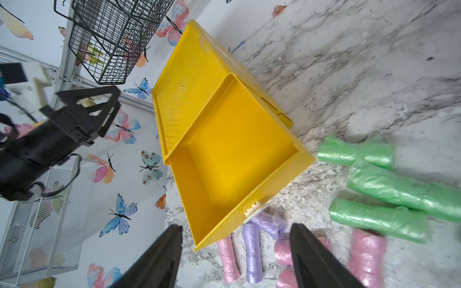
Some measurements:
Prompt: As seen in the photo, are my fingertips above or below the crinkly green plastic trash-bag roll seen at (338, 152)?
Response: Below.

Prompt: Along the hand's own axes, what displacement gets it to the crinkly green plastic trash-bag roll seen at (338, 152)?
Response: 7.2 in to the right, 2.0 in down and 7.1 in forward.

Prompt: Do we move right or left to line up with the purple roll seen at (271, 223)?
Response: Right.

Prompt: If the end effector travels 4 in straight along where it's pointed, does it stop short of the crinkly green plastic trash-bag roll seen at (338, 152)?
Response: Yes.

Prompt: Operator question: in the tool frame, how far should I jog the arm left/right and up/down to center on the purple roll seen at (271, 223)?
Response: 3.1 in to the right and 7.7 in down.

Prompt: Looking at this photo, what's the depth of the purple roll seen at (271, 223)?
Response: About 12.9 in.

